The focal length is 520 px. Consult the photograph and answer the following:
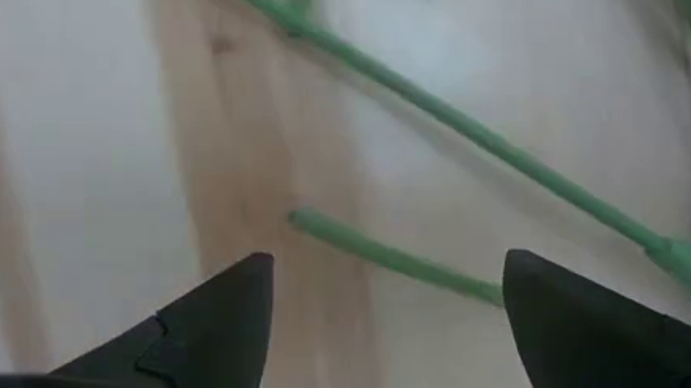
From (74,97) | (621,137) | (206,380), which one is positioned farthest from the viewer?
(621,137)

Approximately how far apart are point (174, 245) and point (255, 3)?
0.058 meters

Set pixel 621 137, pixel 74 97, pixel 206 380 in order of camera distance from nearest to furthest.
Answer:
pixel 206 380 → pixel 74 97 → pixel 621 137

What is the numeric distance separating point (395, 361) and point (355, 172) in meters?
0.048

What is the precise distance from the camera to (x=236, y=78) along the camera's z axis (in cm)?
11.7

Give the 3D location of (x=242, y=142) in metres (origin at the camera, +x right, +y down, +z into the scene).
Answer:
(-0.024, -0.012, 0.118)

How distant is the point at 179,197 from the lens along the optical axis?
11.7cm

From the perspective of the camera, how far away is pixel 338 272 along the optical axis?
124 millimetres

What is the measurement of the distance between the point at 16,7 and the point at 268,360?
96 mm

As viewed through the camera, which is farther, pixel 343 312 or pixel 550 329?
pixel 343 312

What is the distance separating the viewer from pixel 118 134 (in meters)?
0.113

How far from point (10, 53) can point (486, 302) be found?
124 millimetres

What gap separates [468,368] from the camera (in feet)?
0.435

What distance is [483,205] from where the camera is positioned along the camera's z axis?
130 mm

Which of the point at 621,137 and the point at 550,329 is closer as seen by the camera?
the point at 550,329

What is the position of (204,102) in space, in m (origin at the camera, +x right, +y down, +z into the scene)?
(-0.032, -0.021, 0.116)

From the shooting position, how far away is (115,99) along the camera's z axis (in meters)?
0.113

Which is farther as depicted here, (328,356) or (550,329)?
(328,356)

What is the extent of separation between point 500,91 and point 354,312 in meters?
0.065

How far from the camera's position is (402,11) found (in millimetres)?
122

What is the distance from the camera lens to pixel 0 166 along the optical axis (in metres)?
0.110

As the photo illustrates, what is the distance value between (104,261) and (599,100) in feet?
0.417

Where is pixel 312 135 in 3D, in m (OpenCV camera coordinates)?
(-0.008, -0.014, 0.121)
